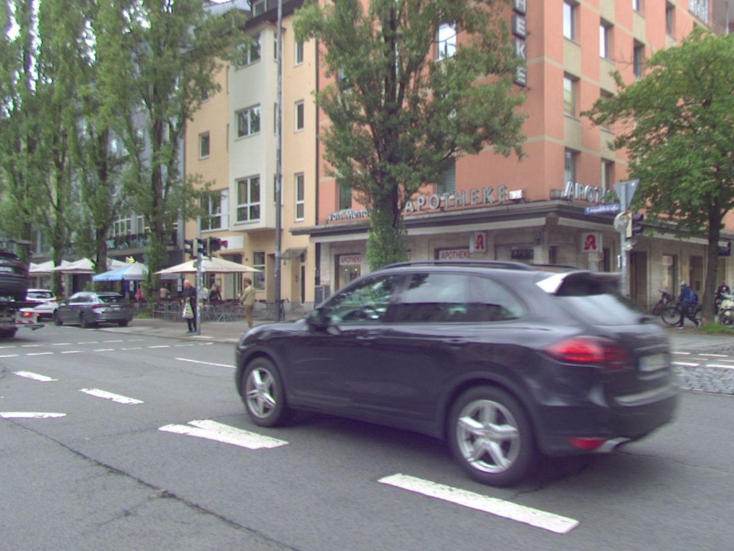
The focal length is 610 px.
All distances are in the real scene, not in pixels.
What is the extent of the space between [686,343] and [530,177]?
63.9ft

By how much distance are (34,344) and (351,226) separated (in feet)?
43.4

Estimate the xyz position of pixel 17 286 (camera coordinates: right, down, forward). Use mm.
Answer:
(-9524, 288, 17314)

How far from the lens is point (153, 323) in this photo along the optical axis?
28.8 m

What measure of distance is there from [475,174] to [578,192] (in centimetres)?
465

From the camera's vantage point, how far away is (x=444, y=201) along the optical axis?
25.3 m

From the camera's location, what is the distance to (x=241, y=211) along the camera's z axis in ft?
117

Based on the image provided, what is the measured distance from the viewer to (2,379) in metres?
10.3

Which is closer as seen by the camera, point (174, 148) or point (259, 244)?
point (174, 148)

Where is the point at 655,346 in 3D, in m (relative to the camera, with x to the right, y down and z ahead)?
(1.78, 0.43, 3.64)

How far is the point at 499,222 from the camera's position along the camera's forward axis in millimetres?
21780

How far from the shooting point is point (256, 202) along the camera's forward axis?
36387mm

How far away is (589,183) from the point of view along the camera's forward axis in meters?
24.0

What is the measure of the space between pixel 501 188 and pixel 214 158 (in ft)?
75.7

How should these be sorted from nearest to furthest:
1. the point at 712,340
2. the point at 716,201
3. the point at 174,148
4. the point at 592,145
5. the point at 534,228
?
the point at 712,340
the point at 716,201
the point at 534,228
the point at 592,145
the point at 174,148

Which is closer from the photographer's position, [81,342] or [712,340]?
[712,340]

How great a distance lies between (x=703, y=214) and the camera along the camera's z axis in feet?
62.3

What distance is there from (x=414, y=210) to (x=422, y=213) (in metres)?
1.68

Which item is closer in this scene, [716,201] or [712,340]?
[712,340]

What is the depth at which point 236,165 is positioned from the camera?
34951mm

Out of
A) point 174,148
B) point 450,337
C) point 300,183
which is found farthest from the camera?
point 300,183

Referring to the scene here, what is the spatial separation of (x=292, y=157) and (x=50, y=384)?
81.2 ft

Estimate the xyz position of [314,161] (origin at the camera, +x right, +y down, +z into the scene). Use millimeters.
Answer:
(-2715, -5766, 31903)
